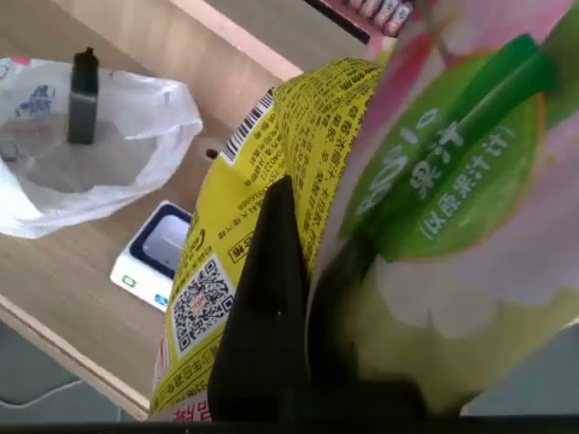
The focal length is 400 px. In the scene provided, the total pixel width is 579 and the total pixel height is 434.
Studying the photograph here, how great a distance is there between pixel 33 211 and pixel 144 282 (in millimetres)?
151

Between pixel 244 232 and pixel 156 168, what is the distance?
469mm

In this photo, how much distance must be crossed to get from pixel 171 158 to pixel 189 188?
0.056 metres

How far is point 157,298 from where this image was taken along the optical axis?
49.5cm

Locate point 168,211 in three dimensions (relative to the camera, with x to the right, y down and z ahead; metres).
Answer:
(-0.173, -0.008, 0.557)

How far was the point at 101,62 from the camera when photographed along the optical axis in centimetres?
67.6

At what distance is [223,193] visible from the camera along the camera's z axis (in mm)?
141

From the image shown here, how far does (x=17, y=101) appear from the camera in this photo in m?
0.515

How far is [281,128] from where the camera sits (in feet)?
0.407

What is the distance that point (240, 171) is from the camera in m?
0.142

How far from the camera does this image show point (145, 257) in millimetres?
489

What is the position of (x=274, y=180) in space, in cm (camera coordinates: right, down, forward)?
(-0.5, -1.2, 12.6)

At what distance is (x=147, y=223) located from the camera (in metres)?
0.528

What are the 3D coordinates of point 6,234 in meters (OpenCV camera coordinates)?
(-0.345, 0.021, 0.463)

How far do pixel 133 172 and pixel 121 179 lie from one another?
0.71 inches

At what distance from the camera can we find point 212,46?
591 mm
